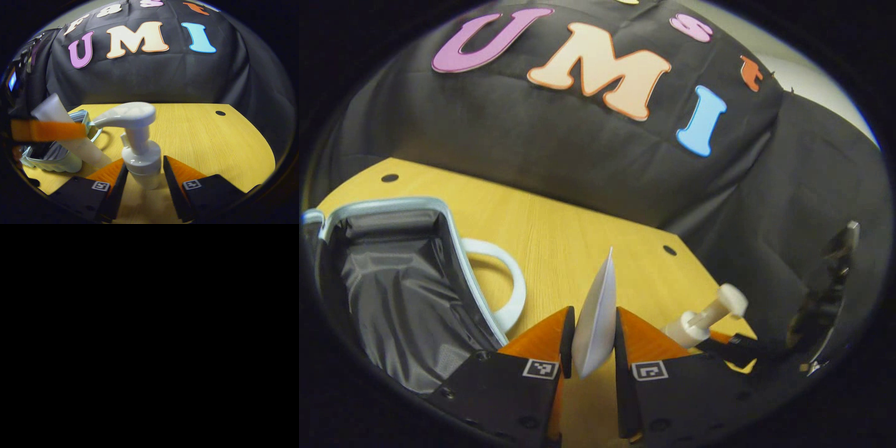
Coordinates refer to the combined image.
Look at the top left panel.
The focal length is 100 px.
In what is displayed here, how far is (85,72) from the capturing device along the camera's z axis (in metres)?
0.544

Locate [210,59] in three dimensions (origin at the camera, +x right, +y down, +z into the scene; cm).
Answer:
(36.8, -36.2, 43.8)

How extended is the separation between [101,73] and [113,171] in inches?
25.30

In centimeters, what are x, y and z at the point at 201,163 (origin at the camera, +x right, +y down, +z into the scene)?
(13.1, 14.3, 19.1)

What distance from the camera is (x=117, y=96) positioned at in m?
0.618

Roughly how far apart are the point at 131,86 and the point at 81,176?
0.561 m

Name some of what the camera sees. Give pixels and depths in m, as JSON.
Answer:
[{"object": "pump bottle", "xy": [139, 155], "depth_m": 0.097}]

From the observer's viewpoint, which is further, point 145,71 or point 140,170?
point 145,71

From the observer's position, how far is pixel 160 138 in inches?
12.10

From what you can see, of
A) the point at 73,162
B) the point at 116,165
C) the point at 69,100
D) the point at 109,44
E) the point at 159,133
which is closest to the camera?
the point at 116,165

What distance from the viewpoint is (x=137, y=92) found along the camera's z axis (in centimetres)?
59.3

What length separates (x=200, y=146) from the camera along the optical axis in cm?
24.9

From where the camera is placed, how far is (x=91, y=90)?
614 mm

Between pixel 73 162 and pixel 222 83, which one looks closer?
pixel 73 162

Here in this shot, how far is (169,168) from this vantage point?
4.15 inches

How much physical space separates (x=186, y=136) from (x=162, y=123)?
122mm

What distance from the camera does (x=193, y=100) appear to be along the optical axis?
569 mm

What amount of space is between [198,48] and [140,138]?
647 mm
